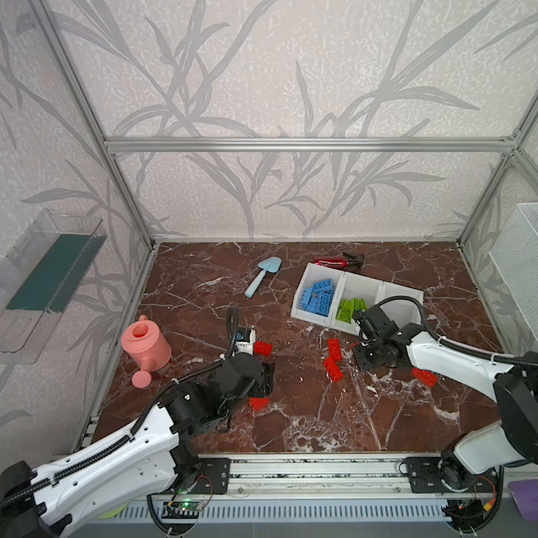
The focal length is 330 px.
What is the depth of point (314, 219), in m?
1.207
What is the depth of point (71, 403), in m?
0.853
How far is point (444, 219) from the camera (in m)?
1.209
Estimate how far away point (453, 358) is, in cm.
54.5
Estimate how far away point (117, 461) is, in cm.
46.3
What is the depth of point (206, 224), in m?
1.215
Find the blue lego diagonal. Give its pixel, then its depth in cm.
(307, 292), 104.5 cm
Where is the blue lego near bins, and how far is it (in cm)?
(322, 297), 101.6 cm
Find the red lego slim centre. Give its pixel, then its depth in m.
(332, 367), 0.894 m
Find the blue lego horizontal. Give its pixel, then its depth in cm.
(327, 284), 104.4 cm
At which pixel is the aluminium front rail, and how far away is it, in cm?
(280, 476), 76.4 cm
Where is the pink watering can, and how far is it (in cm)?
(144, 338), 85.0 cm
